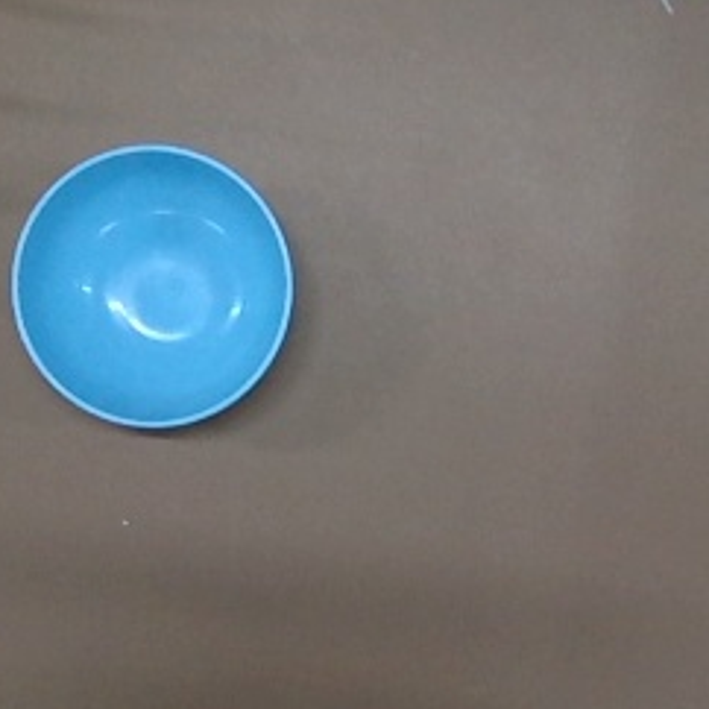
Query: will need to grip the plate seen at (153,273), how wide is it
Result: 5.3in
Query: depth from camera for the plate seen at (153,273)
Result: 22.7in
